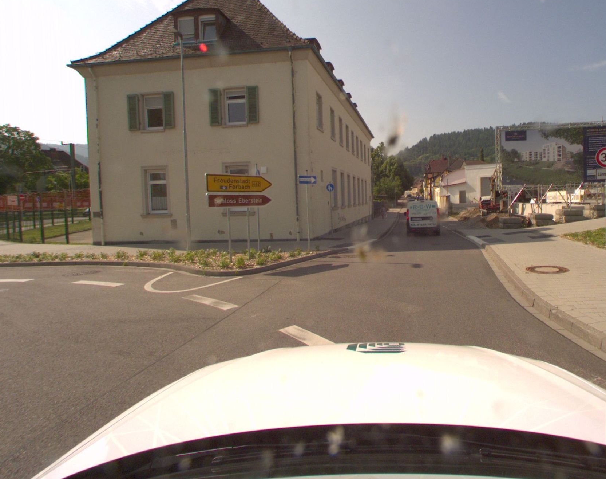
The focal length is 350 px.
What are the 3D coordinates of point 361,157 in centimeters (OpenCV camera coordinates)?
(559, -759, 3223)

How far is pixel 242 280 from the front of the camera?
325 inches

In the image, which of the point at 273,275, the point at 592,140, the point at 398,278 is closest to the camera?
the point at 398,278

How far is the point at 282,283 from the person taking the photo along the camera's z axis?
7598mm

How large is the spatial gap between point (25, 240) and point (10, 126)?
73235 millimetres

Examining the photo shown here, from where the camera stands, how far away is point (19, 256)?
53.8ft

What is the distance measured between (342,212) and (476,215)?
45.7 ft

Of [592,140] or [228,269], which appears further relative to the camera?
[592,140]

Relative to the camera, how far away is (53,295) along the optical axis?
7.95 metres

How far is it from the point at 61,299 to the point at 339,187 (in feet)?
53.4

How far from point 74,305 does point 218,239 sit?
435 inches

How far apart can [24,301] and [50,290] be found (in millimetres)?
929

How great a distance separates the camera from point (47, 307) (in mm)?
6975

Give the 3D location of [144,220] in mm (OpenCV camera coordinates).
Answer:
(-7438, -993, 18918)

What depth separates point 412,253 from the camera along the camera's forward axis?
1069cm

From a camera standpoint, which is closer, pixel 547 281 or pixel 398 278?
pixel 547 281

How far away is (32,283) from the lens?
9461 mm

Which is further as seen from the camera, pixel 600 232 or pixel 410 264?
pixel 600 232

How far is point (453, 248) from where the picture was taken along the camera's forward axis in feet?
37.0

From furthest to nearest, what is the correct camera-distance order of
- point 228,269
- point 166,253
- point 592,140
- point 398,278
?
point 592,140
point 166,253
point 228,269
point 398,278

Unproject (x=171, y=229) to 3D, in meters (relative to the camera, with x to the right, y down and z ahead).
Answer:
(-6.06, -0.56, 18.50)

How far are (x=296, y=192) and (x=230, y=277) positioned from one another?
8.26 metres

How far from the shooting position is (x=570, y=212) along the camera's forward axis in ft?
54.4
